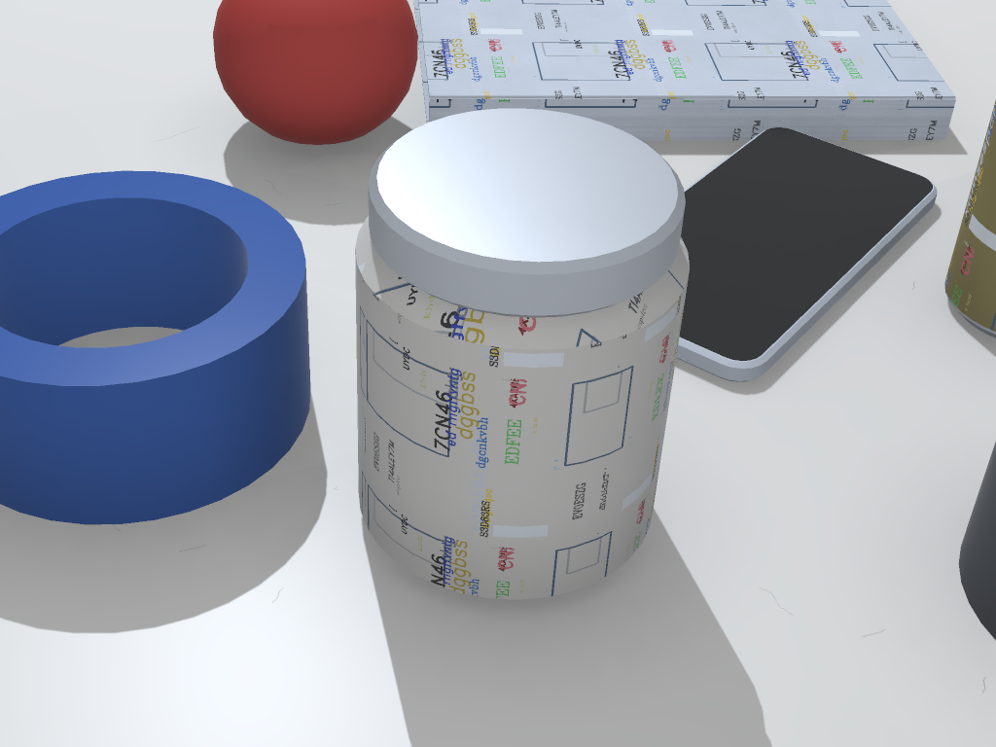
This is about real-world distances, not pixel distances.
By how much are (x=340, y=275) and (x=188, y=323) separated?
58 mm

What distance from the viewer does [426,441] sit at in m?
0.354

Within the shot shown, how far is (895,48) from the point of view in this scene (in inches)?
24.55

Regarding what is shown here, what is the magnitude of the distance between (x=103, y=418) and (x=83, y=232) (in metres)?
0.091

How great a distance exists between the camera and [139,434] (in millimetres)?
385

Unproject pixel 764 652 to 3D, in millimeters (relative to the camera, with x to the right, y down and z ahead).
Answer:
(68, 71, 376)

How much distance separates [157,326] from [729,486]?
189 millimetres

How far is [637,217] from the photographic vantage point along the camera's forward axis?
33.8cm

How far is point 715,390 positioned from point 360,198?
160 millimetres

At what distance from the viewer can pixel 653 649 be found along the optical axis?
1.232ft

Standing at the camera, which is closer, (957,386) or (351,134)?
(957,386)

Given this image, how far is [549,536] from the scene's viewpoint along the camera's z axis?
366 mm

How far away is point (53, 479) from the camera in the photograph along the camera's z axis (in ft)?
1.287

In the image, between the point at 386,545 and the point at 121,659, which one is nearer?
the point at 121,659

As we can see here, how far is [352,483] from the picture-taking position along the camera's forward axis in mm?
419

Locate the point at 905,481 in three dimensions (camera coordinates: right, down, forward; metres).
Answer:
(0.119, 0.032, 0.432)

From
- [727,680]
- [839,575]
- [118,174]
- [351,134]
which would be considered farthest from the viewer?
[351,134]
